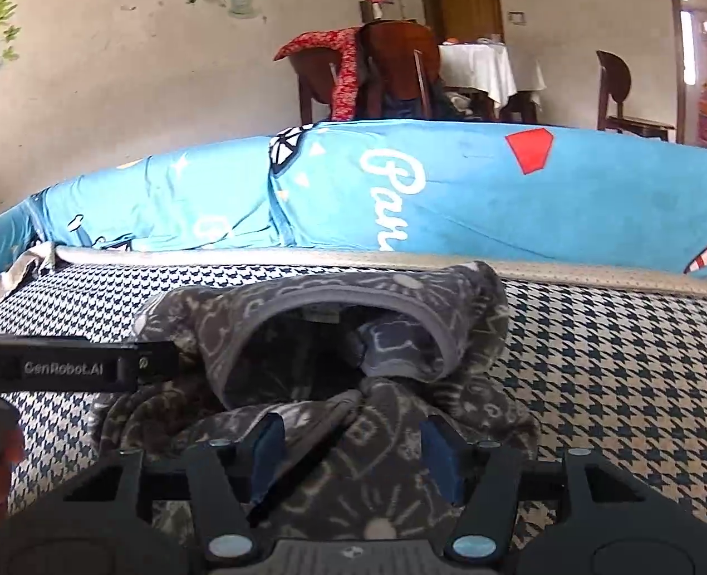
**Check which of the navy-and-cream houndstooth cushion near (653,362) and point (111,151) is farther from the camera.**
Of the navy-and-cream houndstooth cushion near (653,362) and point (111,151), the more remote from the camera is point (111,151).

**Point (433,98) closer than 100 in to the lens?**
yes

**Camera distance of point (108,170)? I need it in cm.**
From the lens, point (108,170) is about 71.4 cm away.

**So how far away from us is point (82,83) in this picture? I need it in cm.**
The distance between the lens and point (82,83) is 114.7 cm.

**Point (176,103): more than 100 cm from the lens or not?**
yes

